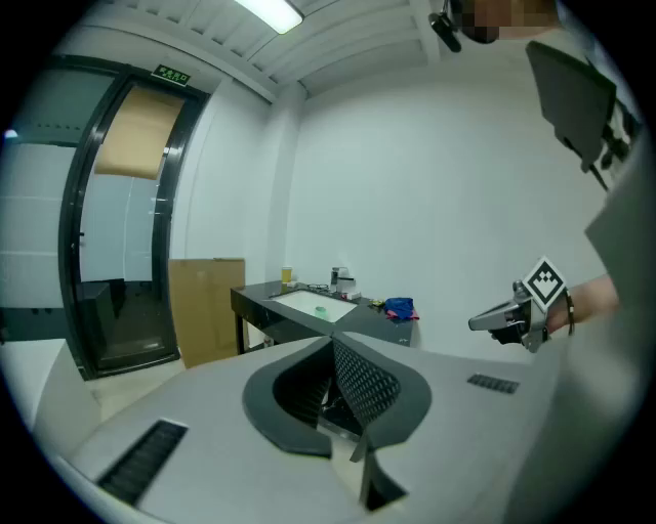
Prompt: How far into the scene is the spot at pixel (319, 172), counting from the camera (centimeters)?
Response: 111.8 centimeters

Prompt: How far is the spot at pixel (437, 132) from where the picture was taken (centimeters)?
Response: 69.5 centimeters

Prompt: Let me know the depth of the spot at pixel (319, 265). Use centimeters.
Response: 112.8 centimeters

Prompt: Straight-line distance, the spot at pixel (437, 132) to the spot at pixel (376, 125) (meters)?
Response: 0.423 meters

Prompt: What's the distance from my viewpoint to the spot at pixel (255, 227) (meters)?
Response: 1.198 meters

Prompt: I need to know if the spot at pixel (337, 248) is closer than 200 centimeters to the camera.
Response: Yes

